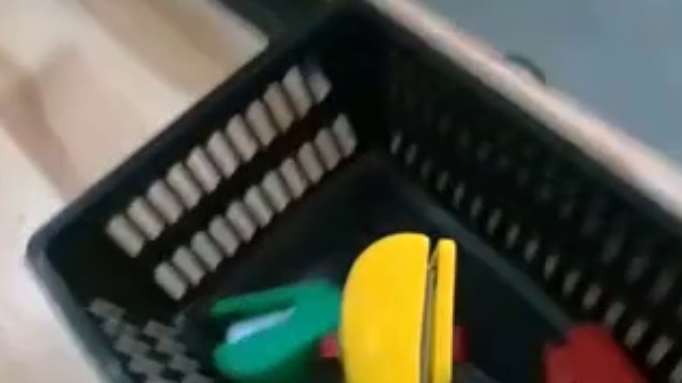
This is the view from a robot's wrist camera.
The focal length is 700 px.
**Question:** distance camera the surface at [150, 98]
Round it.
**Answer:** 11 in

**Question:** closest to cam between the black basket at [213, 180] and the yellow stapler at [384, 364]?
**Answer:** The yellow stapler

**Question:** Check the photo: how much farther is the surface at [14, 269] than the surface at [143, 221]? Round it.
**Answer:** 2 in

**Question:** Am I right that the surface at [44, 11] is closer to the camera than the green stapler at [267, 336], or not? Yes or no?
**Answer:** No

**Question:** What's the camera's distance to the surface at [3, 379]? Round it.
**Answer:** 9 in

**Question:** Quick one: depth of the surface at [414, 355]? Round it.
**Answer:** 4 in

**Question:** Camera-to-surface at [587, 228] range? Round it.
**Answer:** 6 in

